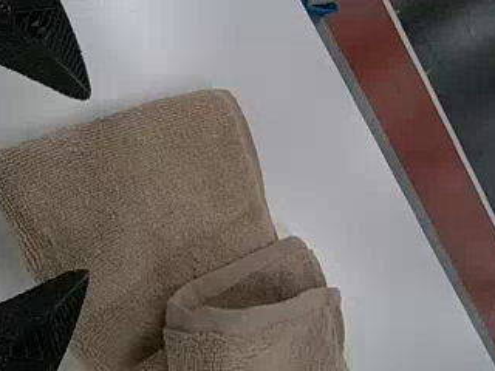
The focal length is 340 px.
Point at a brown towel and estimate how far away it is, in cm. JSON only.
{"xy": [130, 192], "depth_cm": 21.5}
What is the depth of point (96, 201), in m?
0.202
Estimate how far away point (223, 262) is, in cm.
24.7
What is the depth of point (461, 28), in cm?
328.4
